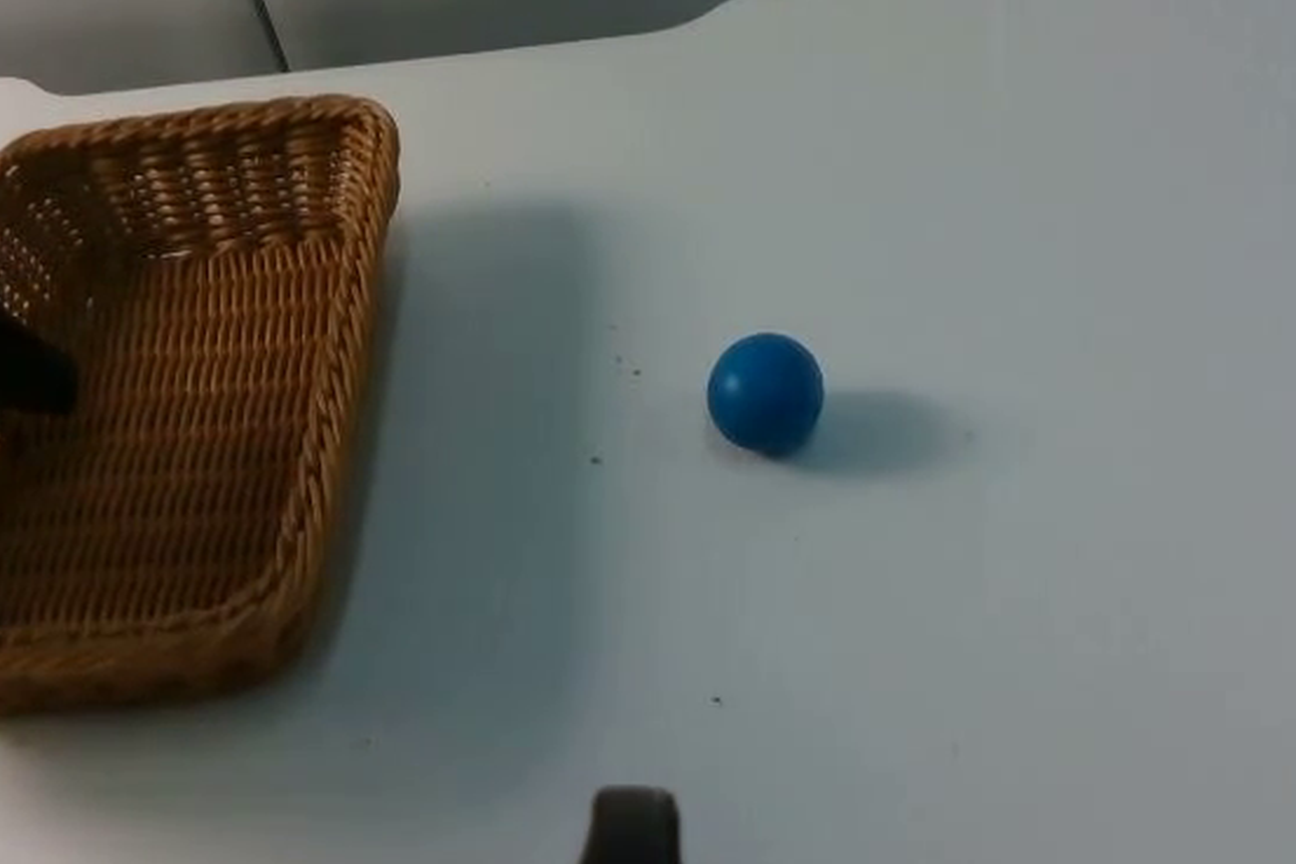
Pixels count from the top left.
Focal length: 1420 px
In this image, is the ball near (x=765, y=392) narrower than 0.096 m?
yep

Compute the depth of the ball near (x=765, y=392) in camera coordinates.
Roughly 0.509 m from the viewpoint.

